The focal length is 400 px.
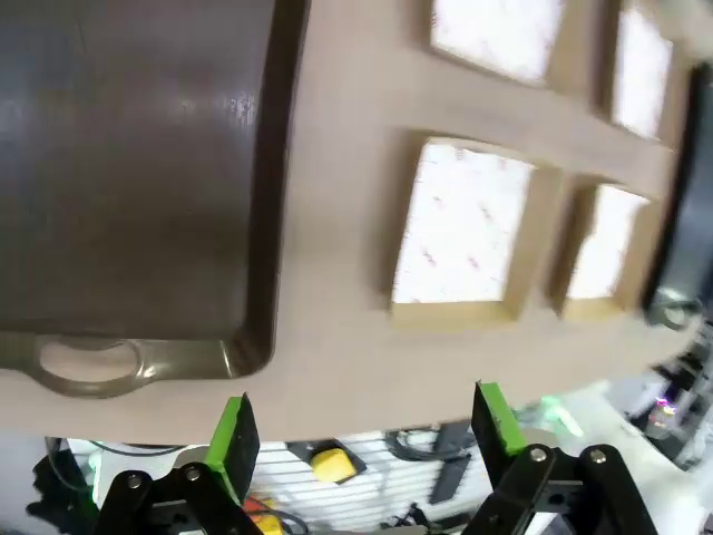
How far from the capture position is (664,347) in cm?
54.2

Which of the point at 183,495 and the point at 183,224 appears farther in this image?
the point at 183,224

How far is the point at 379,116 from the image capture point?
0.850 ft

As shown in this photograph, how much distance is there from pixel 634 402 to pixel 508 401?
185.8 centimetres

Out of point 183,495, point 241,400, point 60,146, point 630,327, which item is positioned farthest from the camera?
point 630,327

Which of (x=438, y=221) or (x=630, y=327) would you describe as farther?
(x=630, y=327)

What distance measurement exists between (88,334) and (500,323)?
34.9cm

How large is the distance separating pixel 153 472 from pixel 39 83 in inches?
17.71

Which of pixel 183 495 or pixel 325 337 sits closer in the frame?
pixel 183 495

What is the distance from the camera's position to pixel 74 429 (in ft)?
0.933

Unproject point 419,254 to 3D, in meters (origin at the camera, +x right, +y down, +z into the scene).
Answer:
(0.049, -0.014, 0.313)

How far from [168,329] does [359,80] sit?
0.719 ft

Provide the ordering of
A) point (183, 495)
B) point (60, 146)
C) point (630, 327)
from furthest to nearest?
1. point (630, 327)
2. point (60, 146)
3. point (183, 495)

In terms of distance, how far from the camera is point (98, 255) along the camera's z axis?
0.233 metres

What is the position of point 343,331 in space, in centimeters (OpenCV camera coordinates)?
(-1.0, 4.7, 32.1)

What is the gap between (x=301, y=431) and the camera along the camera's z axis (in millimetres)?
357

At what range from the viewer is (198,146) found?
0.227m

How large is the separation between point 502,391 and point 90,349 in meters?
0.411

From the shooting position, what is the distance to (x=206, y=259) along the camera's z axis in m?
0.259

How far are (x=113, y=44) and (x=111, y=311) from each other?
181 millimetres

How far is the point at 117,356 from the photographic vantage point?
10.50 inches

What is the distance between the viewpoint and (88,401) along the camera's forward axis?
10.94 inches

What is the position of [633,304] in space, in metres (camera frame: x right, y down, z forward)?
(0.369, 0.043, 0.449)
